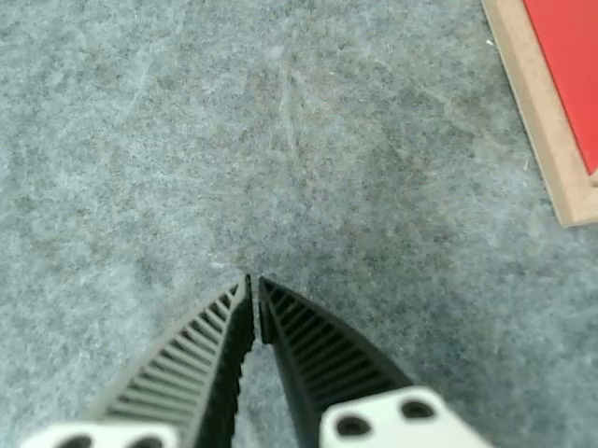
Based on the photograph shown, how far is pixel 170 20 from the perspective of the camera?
0.176 m

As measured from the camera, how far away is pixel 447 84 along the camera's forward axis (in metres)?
0.166

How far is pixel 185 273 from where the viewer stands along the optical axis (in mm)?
156

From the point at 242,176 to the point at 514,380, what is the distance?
0.396ft

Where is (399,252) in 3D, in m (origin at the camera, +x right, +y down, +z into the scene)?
(0.040, 0.012, 0.155)

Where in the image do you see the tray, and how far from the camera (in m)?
(542, 141), 0.156 m

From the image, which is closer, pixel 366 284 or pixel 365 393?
pixel 365 393

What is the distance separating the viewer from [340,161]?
0.162 m

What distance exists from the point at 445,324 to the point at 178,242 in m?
0.101

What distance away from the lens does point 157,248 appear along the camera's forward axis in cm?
15.8

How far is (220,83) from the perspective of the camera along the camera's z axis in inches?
6.68

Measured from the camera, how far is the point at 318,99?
0.167 meters

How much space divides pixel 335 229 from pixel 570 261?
8.4 centimetres

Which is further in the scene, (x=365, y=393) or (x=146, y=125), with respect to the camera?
(x=146, y=125)

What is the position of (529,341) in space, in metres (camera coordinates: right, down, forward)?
(0.084, 0.042, 0.149)

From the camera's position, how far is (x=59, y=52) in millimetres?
175

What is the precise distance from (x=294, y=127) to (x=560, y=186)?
0.099 metres
